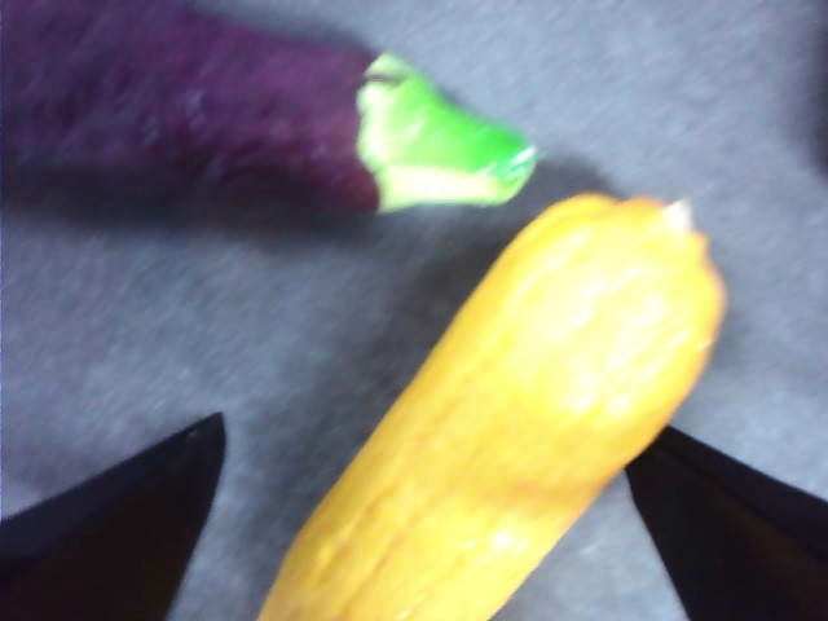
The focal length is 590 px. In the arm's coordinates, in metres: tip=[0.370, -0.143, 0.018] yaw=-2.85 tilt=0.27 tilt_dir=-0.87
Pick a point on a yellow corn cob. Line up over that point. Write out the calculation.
Yellow corn cob: pixel (516, 440)
Going straight down, the gripper lands at: (423, 430)
Error right in the picture ≈ 0.019 m
Error up in the picture ≈ 0.008 m
Picture right, in the arm's axes = (cos(yaw), sin(yaw)) = (cos(-2.85), sin(-2.85)) = (-0.958, -0.287)
Picture up, in the arm's axes = (-sin(yaw), cos(yaw)) = (0.287, -0.958)
Move = error right * picture right + error up * picture up = 0.019 * (-0.958, -0.287) + 0.008 * (0.287, -0.958) = (-0.016, -0.013) m
Goal = tip + move = (0.370, -0.143) + (-0.016, -0.013) = (0.354, -0.156) m
Distance to move = sqrt((-0.016)^2 + (-0.013)^2) = 0.021 m
Lined up to begin with (within 0.02 m)? 0.021 >= 0.02, so no
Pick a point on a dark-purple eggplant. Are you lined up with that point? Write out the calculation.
Dark-purple eggplant: pixel (168, 117)
Going straight down, the gripper lands at: (423, 430)
Error right in the picture ≈ -0.043 m
Error up in the picture ≈ 0.064 m
Picture right, in the arm's axes = (cos(yaw), sin(yaw)) = (cos(-2.85), sin(-2.85)) = (-0.958, -0.287)
Picture up, in the arm's axes = (-sin(yaw), cos(yaw)) = (0.287, -0.958)
Move = error right * picture right + error up * picture up = -0.043 * (-0.958, -0.287) + 0.064 * (0.287, -0.958) = (0.060, -0.049) m
Goal = tip + move = (0.370, -0.143) + (0.060, -0.049) = (0.430, -0.192) m
Distance to move = sqrt(0.060^2 + (-0.049)^2) = 0.077 m
Lined up (within 0.02 m)? 0.077 >= 0.02, so no
